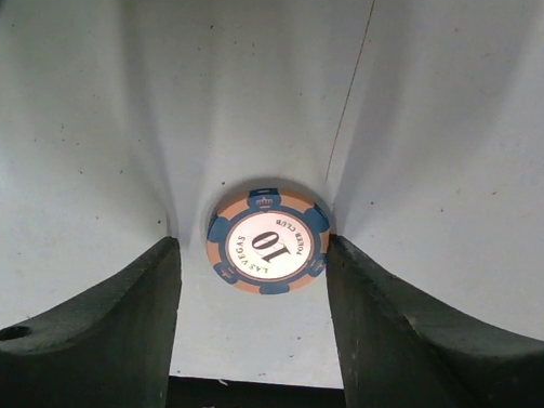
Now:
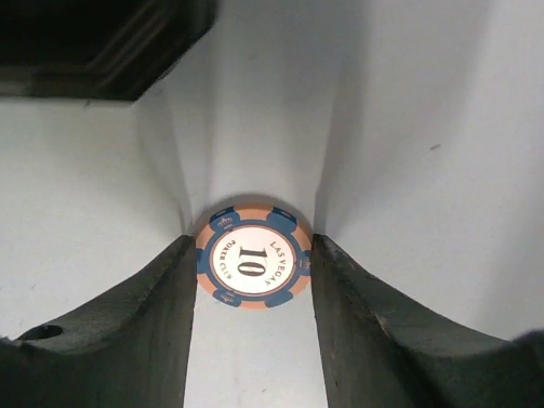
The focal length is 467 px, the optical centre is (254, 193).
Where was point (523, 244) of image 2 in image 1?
out of view
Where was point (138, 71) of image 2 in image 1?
moved
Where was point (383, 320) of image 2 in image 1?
on the gripper
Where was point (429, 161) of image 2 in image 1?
out of view
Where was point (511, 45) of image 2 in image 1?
out of view
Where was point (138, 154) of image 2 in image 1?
[287, 5]
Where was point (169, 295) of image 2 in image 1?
on the gripper
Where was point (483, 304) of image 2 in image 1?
out of view
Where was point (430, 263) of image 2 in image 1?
out of view
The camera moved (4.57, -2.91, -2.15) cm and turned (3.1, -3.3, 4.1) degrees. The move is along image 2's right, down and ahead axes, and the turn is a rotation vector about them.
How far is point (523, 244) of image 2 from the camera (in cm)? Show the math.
Match in image 1: out of view, so can't triangulate
Estimated depth ≈ 14.8 cm
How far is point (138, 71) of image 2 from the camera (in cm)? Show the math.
Match in image 1: it moved, so can't triangulate
Estimated depth ≈ 7.6 cm
